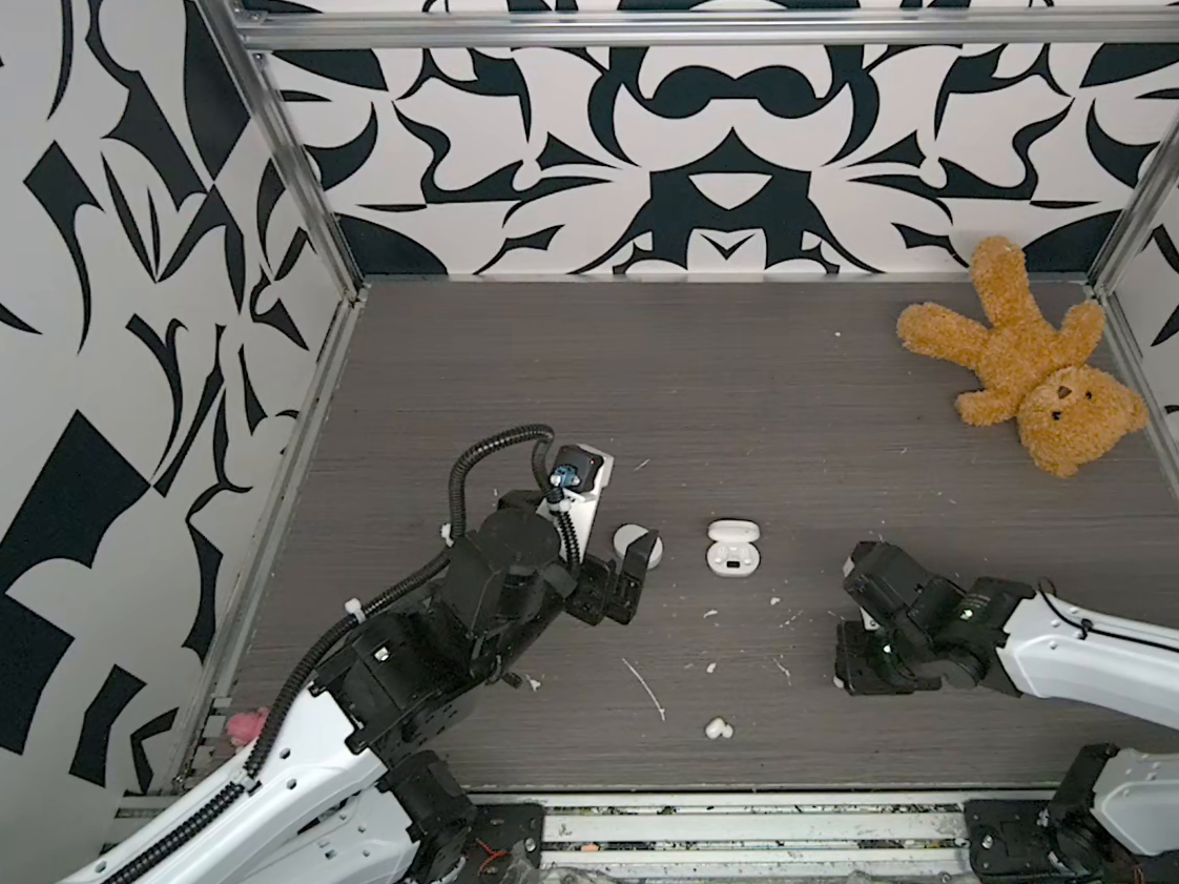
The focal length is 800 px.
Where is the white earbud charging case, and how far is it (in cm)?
(732, 552), 93.8 cm
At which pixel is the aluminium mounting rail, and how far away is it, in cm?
(661, 841), 76.8 cm
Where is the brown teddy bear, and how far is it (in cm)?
(1072, 419), 98.3 cm
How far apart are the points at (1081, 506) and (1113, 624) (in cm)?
48.6
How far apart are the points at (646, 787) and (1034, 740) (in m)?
0.403
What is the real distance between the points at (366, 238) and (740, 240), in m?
0.575
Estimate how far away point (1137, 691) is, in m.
0.525
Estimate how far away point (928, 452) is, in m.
1.051
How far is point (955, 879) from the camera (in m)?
0.738
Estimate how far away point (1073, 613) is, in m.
0.583
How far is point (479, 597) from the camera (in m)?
0.510
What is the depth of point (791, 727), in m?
0.829
